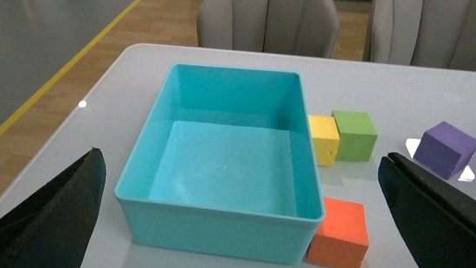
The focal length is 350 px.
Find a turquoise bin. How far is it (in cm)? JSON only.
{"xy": [219, 179], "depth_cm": 54.0}
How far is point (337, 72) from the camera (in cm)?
87.6
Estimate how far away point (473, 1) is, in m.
0.950
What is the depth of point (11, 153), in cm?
163.3
